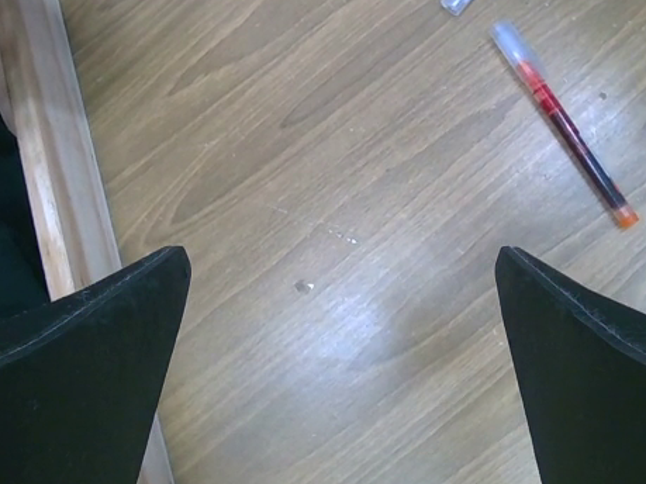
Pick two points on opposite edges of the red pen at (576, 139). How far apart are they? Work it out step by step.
True span ≈ 14.0 cm
Endpoints: (498, 24), (634, 223)
Apparent span = √((634 − 498)² + (223 − 24)²) = 241 px
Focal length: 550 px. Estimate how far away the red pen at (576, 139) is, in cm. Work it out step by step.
Depth = focal length × true span ÷ apparent span = 550 × 14.0 ÷ 241 = 32.0 cm
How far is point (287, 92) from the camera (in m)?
0.364
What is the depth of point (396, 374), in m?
0.318
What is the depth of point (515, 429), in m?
0.300
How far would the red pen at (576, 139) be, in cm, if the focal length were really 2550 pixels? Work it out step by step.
Depth = focal length × true span ÷ apparent span = 2550 × 14.0 ÷ 241 = 148.1 cm
